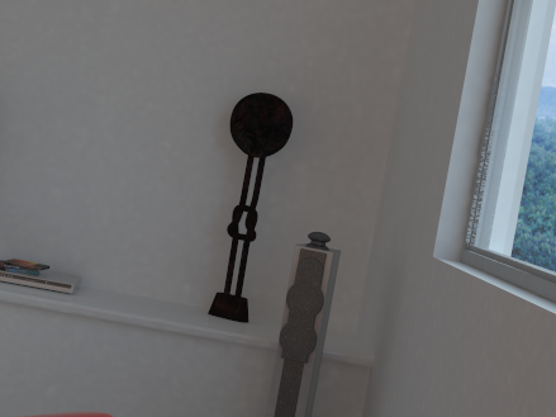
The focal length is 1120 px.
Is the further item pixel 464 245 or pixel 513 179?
pixel 464 245

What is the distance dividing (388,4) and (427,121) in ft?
3.62

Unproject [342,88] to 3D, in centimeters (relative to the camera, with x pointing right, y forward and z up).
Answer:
(33, 579, 62)

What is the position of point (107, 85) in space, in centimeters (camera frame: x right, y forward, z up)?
(-88, 571, 63)

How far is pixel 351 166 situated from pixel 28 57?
69.1 inches

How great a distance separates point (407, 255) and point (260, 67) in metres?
1.44

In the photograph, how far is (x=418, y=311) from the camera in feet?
14.5

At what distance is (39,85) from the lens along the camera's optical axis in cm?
569

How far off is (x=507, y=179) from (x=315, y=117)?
1.94 m

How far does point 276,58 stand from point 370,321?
1409mm

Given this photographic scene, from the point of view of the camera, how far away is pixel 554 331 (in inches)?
111

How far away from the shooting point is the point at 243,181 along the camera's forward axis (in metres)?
5.58

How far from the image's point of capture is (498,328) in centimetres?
331

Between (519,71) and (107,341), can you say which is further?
(107,341)

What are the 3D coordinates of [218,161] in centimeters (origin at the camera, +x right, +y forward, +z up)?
(-31, 577, 24)

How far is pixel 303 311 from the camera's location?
4.87 meters

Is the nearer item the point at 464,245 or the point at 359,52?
the point at 464,245

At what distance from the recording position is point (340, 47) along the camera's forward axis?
5777 mm

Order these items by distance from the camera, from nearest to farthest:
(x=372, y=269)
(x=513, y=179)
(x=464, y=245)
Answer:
(x=513, y=179)
(x=464, y=245)
(x=372, y=269)

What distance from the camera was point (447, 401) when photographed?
3747 millimetres

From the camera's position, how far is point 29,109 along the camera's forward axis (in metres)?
5.69

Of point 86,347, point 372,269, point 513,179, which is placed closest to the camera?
point 513,179

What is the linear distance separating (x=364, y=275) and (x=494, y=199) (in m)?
1.82
